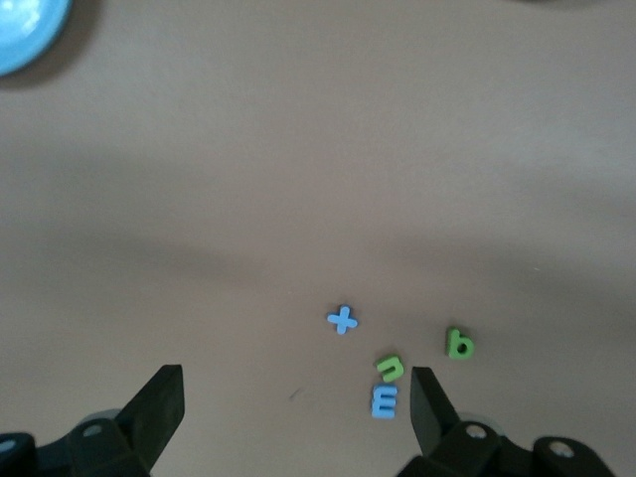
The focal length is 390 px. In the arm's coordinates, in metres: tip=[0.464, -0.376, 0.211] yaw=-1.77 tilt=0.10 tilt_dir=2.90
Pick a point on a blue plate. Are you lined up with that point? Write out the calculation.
Blue plate: pixel (32, 24)
Going straight down, the gripper lands at: (311, 265)
Offset right in the picture: about -0.230 m
Offset up in the picture: about 0.217 m
Picture right, in the arm's axes = (cos(yaw), sin(yaw)) = (cos(-1.77), sin(-1.77)) = (-0.198, -0.980)
Picture up, in the arm's axes = (-sin(yaw), cos(yaw)) = (0.980, -0.198)
Move = offset right * picture right + offset up * picture up = -0.230 * (-0.198, -0.980) + 0.217 * (0.980, -0.198) = (0.258, 0.182) m
New position = tip + move = (0.464, -0.376) + (0.258, 0.182) = (0.722, -0.194) m
Length of the move = sqrt(0.258^2 + 0.182^2) = 0.316 m
Lined up (within 0.02 m)? 0.316 >= 0.02, so no
